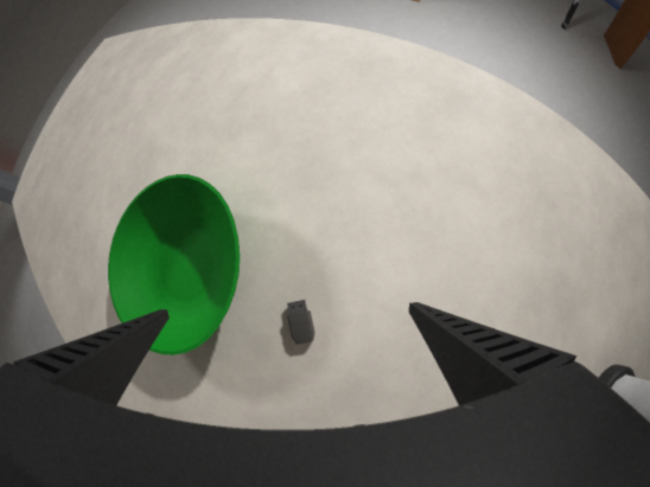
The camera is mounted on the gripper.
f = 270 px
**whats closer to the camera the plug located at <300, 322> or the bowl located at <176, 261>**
The plug.

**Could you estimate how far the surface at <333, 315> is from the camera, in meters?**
Around 0.196 m.

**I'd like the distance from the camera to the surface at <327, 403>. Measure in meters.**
Around 0.184 m.

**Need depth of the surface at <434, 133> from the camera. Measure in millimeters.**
Around 210 mm.

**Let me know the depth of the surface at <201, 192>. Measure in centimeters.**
Around 20.4 cm.

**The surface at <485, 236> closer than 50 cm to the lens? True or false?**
True.

